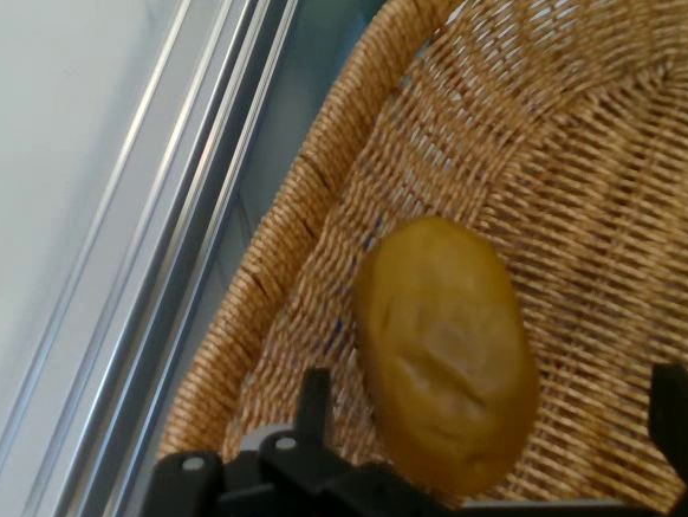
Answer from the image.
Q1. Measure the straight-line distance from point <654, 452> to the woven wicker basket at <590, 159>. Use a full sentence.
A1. The 3D distance between point <654, 452> and the woven wicker basket at <590, 159> comes to 11.2cm.

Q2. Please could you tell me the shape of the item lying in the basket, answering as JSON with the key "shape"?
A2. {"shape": "oval"}

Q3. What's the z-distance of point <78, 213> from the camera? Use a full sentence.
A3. Point <78, 213> lies at roughly 41.7cm from the camera.

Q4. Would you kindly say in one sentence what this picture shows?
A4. The picture shows a brownish-yellow, potato-like object in a woven basket, with parts of a black gripper in view and metal rails off to the left.

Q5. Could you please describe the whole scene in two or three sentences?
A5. A brownish-yellow, potato-like object lies inside a woven wicker basket. Black gripper parts show along the bottom and right edges of the photo. To the left of the basket are a pale surface and silvery metal rails running diagonally.

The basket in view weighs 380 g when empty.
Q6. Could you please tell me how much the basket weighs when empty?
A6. 380 g

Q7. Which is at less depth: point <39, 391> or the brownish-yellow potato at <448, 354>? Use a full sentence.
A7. Between the brownish-yellow potato at <448, 354> and point <39, 391>, the nearer to the camera turns out to be the brownish-yellow potato at <448, 354>.

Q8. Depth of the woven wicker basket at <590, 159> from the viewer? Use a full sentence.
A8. The distance from the camera to the woven wicker basket at <590, 159> is 28.1cm.

